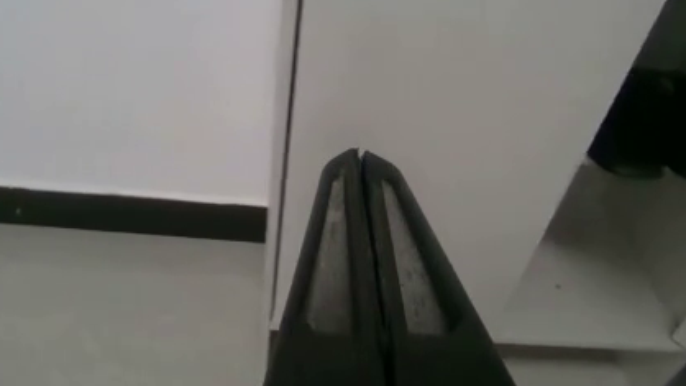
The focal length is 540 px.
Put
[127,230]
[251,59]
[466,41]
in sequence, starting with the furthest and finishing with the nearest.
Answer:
[127,230] > [251,59] > [466,41]

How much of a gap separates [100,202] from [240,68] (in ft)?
0.842

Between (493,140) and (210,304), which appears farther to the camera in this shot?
(210,304)

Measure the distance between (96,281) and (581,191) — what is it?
23.61 inches

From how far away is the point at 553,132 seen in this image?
356mm

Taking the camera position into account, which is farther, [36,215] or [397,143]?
[36,215]

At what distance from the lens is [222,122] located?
0.597 metres

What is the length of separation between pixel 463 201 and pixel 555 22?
5.31 inches

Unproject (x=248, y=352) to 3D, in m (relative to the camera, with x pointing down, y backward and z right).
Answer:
(0.175, -0.588, -0.105)

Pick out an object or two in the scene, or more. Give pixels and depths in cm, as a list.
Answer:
- closed door (483,86): 32.7 cm

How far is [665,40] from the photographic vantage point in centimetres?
55.5

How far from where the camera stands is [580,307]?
0.555m

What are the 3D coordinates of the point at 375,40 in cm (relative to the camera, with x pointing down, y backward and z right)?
(-8.5, -29.8, 1.7)

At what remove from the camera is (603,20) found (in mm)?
308

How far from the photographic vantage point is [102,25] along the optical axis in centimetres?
52.1

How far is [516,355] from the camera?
0.622m

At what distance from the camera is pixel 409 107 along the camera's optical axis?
33.1cm

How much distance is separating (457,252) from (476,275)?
36mm
